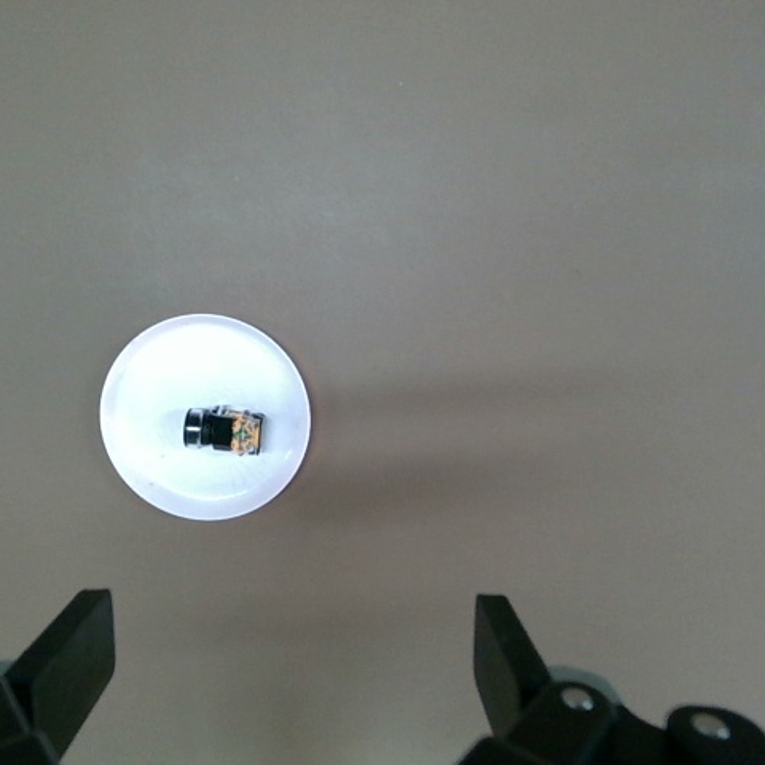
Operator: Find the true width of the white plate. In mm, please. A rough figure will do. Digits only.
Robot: 187
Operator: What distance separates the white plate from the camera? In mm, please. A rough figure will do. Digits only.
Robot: 550
